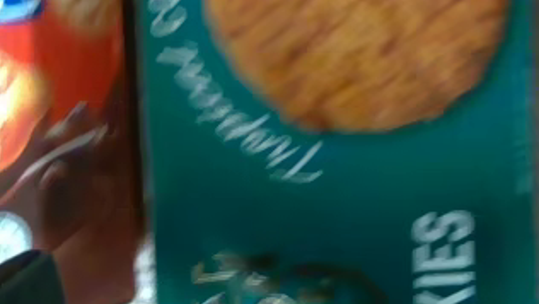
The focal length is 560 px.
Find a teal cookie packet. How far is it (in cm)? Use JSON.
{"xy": [333, 87], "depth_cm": 10.8}
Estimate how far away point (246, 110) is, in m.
0.108
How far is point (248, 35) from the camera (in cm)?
10.8
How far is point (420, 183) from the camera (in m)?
0.109
